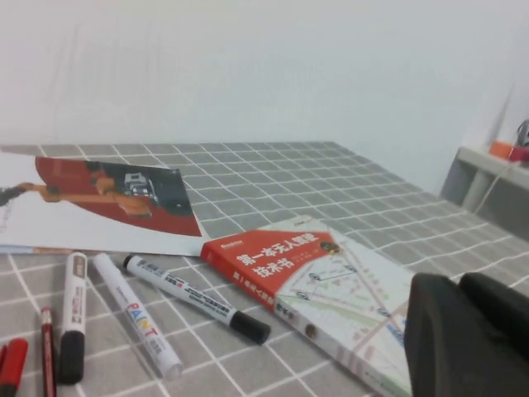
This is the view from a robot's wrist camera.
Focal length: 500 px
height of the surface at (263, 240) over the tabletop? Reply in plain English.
Its height is 0.015 m.
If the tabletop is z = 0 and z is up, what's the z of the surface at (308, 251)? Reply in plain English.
Its height is 0.015 m.
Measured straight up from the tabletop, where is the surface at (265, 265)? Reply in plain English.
It's 0.015 m up.
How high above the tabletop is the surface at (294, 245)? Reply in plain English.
It's 0.015 m up.
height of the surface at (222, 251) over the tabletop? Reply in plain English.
Its height is 0.017 m.
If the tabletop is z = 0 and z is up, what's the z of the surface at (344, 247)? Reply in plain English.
Its height is 0.016 m.
